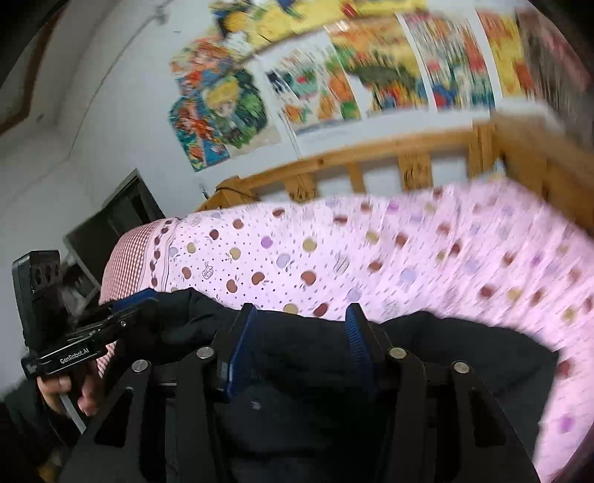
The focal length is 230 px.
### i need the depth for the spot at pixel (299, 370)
Depth: 0.175 m.

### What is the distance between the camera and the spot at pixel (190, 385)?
Maybe 0.059 m.

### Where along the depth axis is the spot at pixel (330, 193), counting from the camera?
Its depth is about 0.876 m.

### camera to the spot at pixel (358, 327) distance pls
I'd say 0.097 m.

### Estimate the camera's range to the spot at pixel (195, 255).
I'd say 0.347 m.

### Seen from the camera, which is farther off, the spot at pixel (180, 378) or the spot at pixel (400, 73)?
My answer is the spot at pixel (400, 73).

